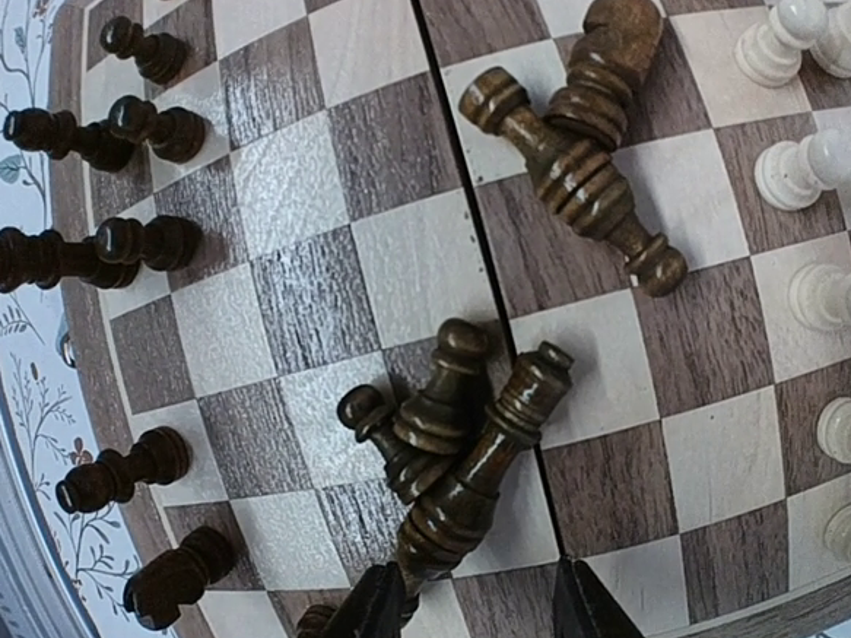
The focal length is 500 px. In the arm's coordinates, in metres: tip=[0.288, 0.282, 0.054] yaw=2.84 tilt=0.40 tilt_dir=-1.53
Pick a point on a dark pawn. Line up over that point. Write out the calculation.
Dark pawn: pixel (161, 456)
Going straight down, the gripper lands at: (487, 538)
Gap right in the image ≈ -0.089 m
Gap up in the image ≈ 0.017 m
Image right, in the arm's axes = (cos(yaw), sin(yaw)) = (cos(2.84), sin(2.84)) = (-0.955, 0.297)
Image up, in the arm's axes = (-sin(yaw), cos(yaw)) = (-0.297, -0.955)
Move = gap right × image right + gap up × image up = -0.089 × (-0.955, 0.297) + 0.017 × (-0.297, -0.955) = (0.080, -0.043) m
Target = tip + move = (0.288, 0.282) + (0.080, -0.043) = (0.368, 0.239) m
Length of the move = √(0.080² + (-0.043)²) = 0.091 m
Lined up before the move (within 0.02 m)? 0.091 ≥ 0.02, so no
